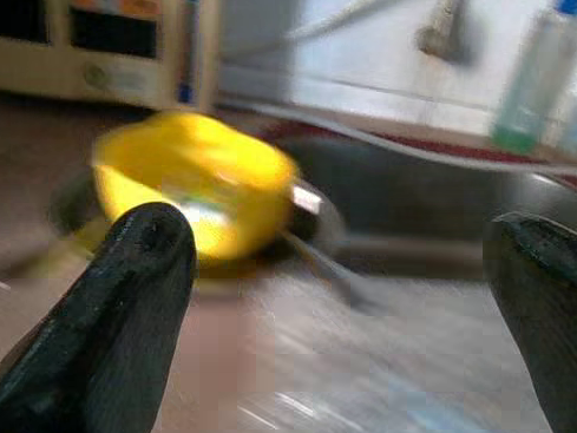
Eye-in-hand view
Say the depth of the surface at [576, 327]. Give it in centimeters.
7.0 cm
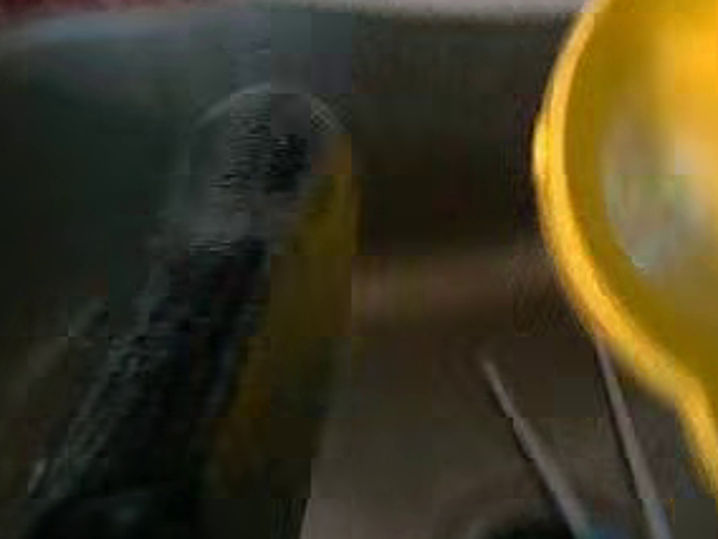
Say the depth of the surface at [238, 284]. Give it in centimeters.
7.1 cm
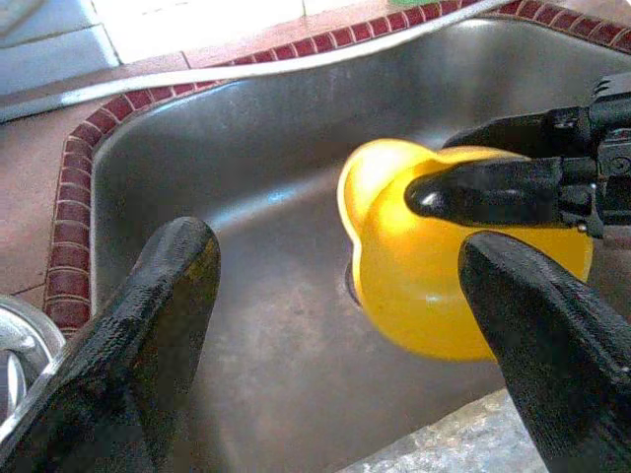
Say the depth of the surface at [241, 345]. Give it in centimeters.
32.8 cm
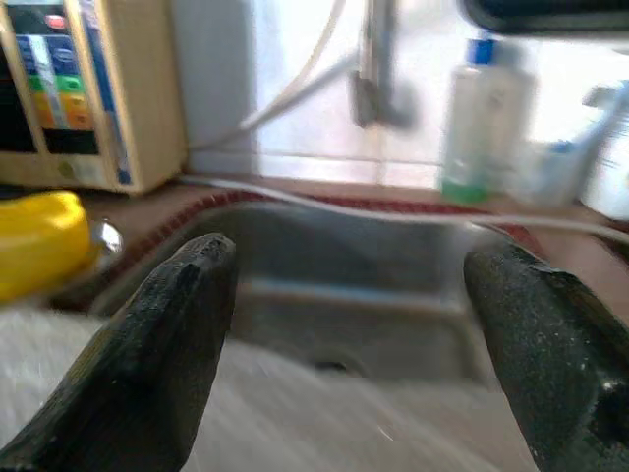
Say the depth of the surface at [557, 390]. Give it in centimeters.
6.5 cm
